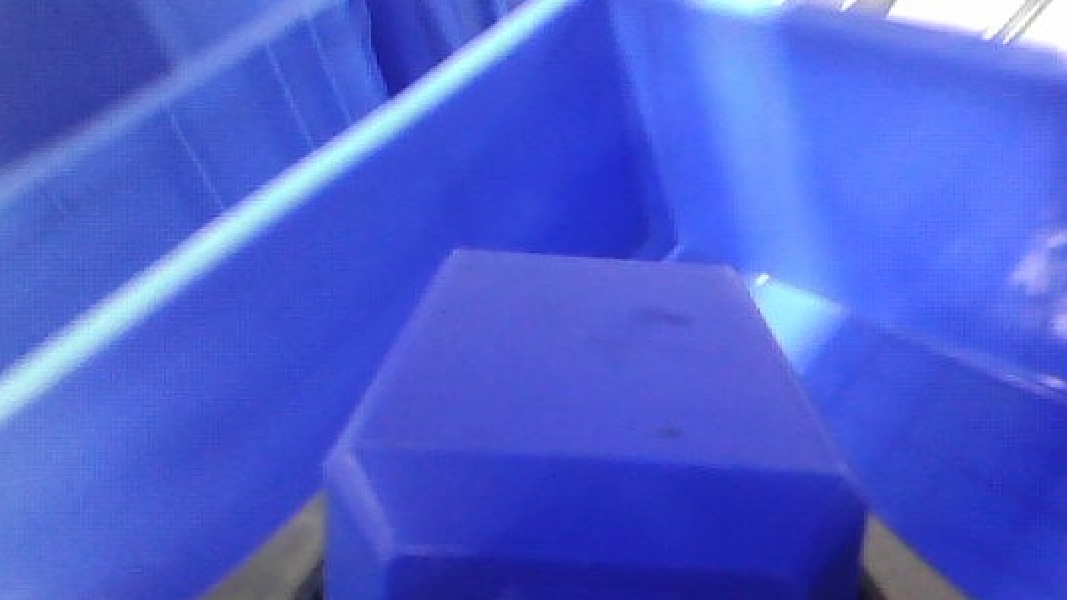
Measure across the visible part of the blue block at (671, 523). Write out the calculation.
Actual span ≈ 4.6 cm
Edges: (334, 523), (860, 523)
Span in the image = 860 - 334 = 526 px
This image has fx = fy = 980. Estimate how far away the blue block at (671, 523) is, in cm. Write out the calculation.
Depth = focal length × actual span / span in the image = 980 × 4.6 / 526 = 8.6 cm
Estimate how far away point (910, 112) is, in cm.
41.0
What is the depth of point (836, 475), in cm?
8.6
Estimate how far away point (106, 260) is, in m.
0.504
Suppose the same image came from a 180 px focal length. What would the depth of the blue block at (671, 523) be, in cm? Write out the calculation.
Depth = focal length × actual span / span in the image = 180 × 4.6 / 526 = 1.6 cm
